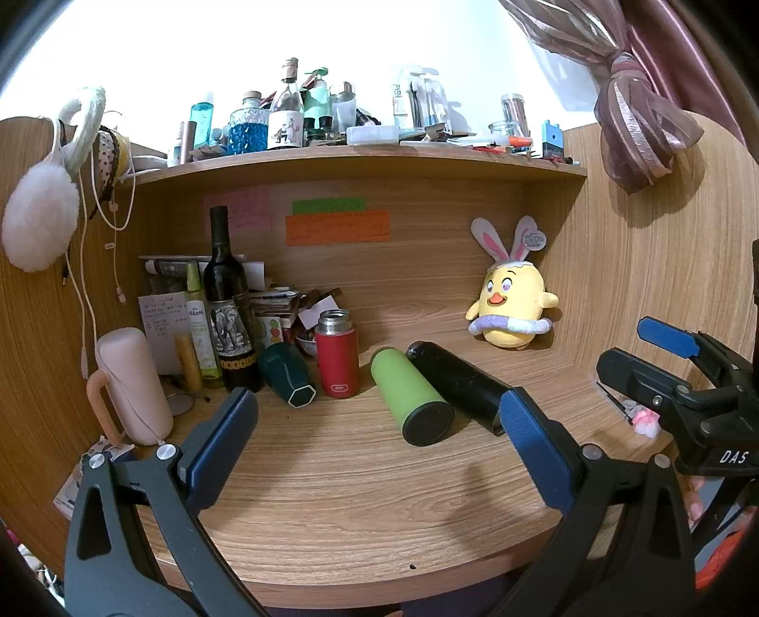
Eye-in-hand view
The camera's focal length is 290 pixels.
So how long's the red flask (metres)?
0.134 m
What does the red flask measure across (metres)?
0.058 m
What's the 3D distance the green cup @ column 422, row 414 to the wine bottle @ column 225, row 284 (metres)?
0.317 m
distance camera the red flask
Use metres.
0.398 m
Let me know the depth of the wine bottle @ column 225, row 284. Use metres.
0.376 m
